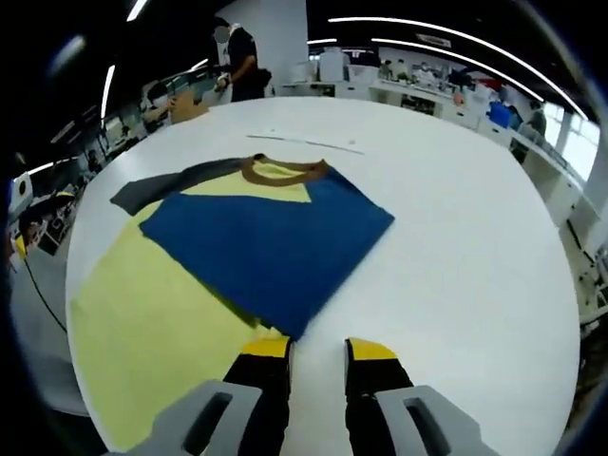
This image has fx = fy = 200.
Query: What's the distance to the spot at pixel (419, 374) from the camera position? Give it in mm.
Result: Roughly 105 mm.
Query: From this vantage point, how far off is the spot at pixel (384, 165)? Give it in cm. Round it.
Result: That's 29 cm.
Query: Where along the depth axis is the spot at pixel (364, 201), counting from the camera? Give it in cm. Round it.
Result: 22 cm, roughly.
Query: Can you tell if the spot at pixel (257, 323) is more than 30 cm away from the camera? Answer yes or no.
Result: No
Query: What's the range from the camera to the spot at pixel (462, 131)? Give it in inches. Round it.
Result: Its depth is about 20 in.
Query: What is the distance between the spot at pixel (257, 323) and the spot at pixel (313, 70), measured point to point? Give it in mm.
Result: Estimated: 2688 mm.
